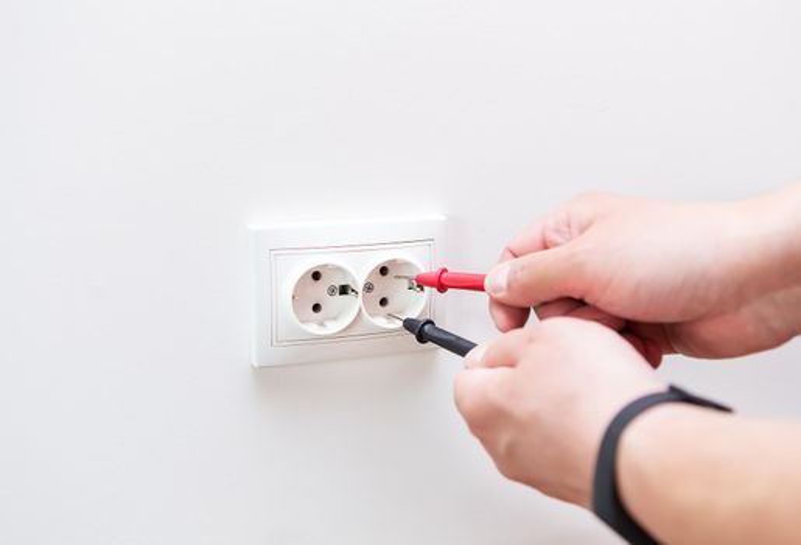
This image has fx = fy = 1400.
Q1. width of the red test probe at pixel (447, 281)? I need it in mm.
A1. Around 11 mm across.

Q2. What is the depth value of the red test probe at pixel (447, 281)? I need it in mm.
A2. Somewhere near 761 mm.

